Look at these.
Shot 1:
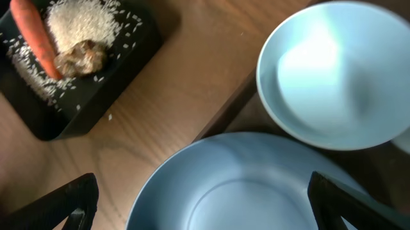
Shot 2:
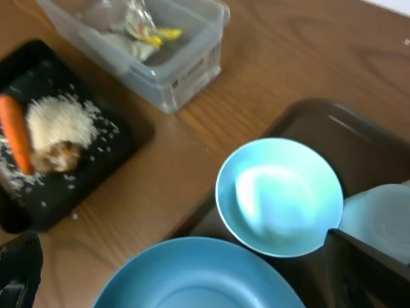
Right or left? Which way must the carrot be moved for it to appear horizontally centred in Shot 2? right
